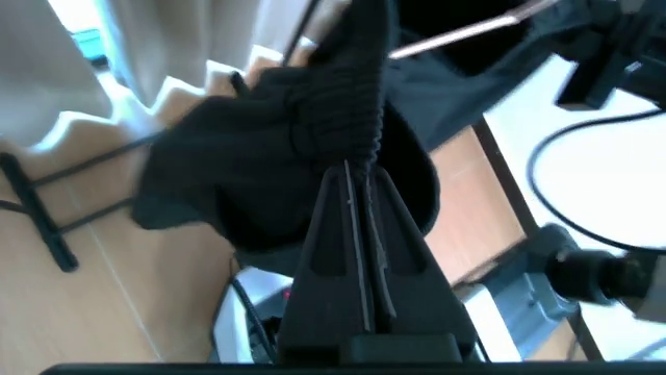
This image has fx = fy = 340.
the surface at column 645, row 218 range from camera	1237 mm
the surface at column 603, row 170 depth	1291 mm
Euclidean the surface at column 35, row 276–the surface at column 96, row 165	368 mm
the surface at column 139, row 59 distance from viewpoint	932 mm
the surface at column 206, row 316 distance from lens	1131 mm
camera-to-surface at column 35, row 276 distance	989 mm
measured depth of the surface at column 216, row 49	1150 mm
